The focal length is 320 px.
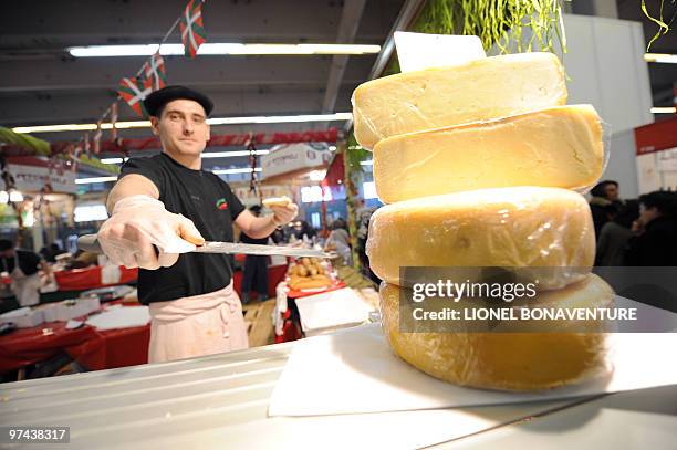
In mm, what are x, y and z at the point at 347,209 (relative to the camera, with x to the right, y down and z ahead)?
(135, -222, 4598)

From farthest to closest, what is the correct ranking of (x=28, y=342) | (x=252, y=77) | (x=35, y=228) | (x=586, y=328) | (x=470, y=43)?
(x=35, y=228), (x=252, y=77), (x=28, y=342), (x=470, y=43), (x=586, y=328)

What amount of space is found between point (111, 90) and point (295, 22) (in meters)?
6.07

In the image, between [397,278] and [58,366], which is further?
[58,366]

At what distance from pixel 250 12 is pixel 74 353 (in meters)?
6.08

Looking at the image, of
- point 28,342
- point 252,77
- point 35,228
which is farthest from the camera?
point 35,228

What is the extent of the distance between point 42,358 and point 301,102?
8.93 m

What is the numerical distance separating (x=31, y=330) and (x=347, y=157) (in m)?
3.72

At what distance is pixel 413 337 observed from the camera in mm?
658

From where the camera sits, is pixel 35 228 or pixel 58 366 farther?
pixel 35 228

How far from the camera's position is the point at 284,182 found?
7.33 meters

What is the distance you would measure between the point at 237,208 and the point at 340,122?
369 inches

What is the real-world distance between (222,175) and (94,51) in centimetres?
1260

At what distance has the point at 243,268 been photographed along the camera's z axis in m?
7.42

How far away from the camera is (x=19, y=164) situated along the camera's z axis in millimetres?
6938

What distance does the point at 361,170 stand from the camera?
262cm

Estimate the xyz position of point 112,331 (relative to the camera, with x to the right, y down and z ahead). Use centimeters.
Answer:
(-220, 103, 313)

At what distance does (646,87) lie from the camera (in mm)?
2461

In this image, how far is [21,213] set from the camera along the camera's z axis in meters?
7.01

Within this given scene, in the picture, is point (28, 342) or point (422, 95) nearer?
point (422, 95)

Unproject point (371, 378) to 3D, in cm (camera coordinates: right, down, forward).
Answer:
(6, 31, 64)

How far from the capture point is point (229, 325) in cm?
175

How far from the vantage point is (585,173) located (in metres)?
0.59
